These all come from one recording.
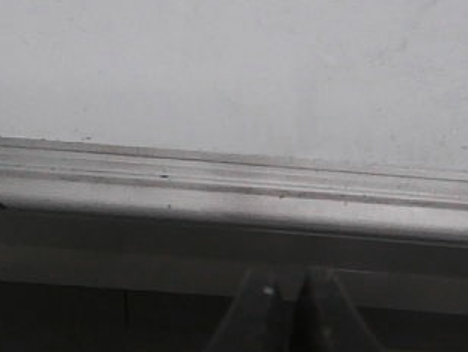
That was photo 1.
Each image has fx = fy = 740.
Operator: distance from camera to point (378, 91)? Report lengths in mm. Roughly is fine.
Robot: 205 mm
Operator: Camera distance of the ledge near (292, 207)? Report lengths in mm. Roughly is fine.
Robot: 197 mm
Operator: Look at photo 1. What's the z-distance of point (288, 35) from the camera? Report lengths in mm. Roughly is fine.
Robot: 205 mm
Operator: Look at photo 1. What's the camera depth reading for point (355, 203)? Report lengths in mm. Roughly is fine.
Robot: 200 mm
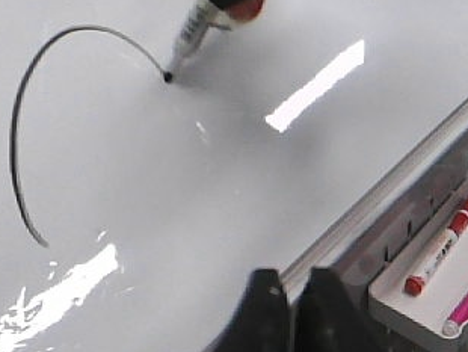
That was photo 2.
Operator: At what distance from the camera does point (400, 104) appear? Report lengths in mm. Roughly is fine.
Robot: 555 mm
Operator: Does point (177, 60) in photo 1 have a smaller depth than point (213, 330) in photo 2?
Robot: yes
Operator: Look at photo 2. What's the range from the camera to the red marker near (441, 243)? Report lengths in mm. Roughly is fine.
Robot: 693 mm
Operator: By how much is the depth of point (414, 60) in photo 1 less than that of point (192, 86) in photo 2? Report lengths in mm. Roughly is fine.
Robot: 261 mm
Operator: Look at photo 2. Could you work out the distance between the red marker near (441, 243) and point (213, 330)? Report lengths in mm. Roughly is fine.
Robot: 334 mm
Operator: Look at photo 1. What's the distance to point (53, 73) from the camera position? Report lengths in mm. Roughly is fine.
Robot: 207 mm
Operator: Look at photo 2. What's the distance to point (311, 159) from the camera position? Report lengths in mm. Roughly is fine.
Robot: 498 mm
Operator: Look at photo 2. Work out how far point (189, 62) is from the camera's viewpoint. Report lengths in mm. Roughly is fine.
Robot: 469 mm
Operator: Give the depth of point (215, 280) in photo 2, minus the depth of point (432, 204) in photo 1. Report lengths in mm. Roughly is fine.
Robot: 237 mm
